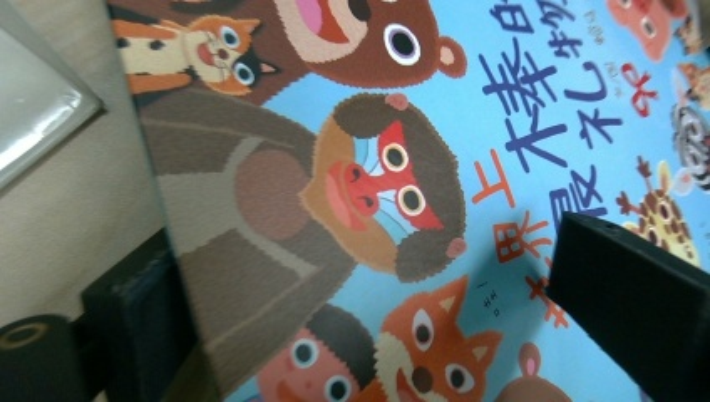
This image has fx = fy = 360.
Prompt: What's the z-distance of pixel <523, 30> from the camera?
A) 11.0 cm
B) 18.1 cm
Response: A) 11.0 cm

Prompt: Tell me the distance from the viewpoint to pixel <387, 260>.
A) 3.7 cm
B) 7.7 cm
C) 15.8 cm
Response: B) 7.7 cm

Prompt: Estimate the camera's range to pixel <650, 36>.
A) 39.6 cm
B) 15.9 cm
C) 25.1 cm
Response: B) 15.9 cm

